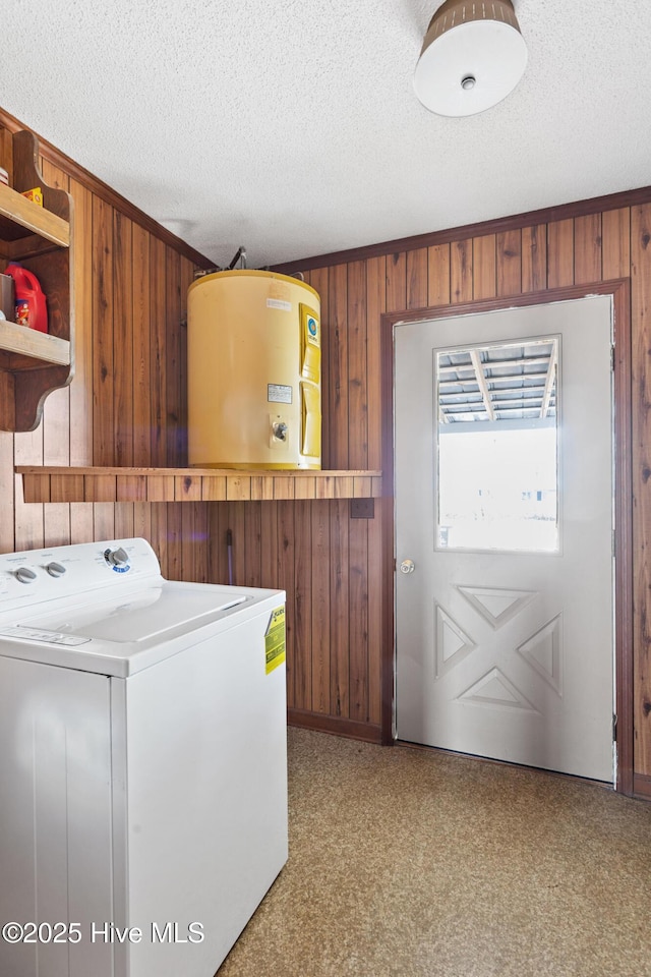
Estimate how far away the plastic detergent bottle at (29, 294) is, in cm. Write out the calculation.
Edge pixels: (18, 264), (33, 330)
Real size ≈ 19.3 cm
Apparent size = √((33 − 18)² + (330 − 264)²) = 68 px
Focal length ≈ 510 px
Distance from the camera = focal length × real size ÷ apparent size = 510 × 19.3 ÷ 68 = 144.8 cm
